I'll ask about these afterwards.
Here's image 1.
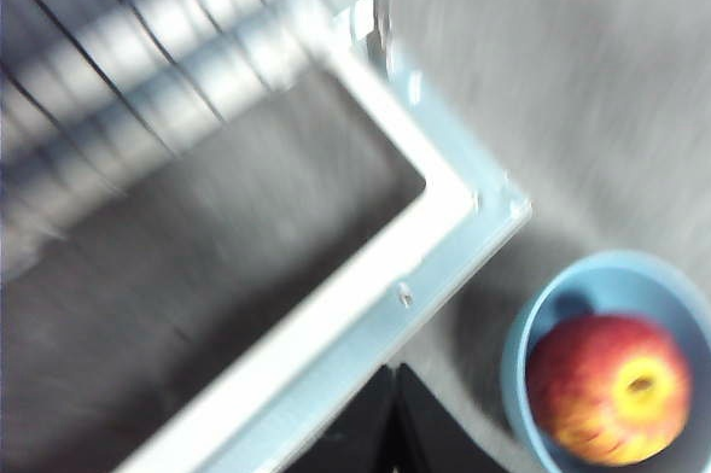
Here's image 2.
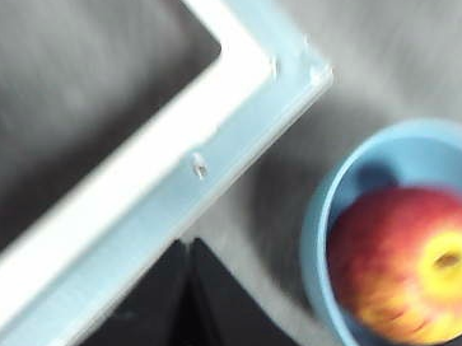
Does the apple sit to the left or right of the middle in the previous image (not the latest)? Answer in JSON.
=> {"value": "right"}
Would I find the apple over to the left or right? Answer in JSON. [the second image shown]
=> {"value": "right"}
